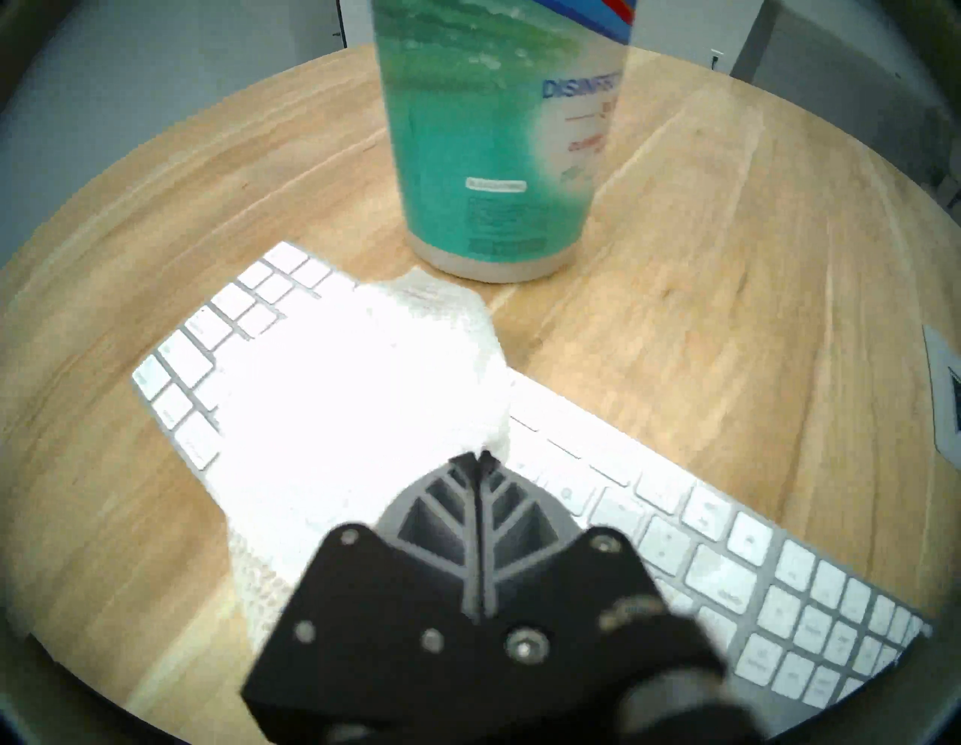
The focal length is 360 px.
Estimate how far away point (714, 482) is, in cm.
13.7
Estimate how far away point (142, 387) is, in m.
0.155
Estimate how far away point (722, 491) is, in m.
0.125
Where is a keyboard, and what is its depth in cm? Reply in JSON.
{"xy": [768, 614], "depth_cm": 10.1}
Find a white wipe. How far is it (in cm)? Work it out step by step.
Position in the image: (355, 397)
Edges: (214, 497), (493, 330)
Span in the image = √((493 - 214)² + (497 - 330)²) = 325 px
True span ≈ 13.4 cm
Distance = focal length · true span / span in the image = 360 · 13.4 / 325 = 14.8 cm
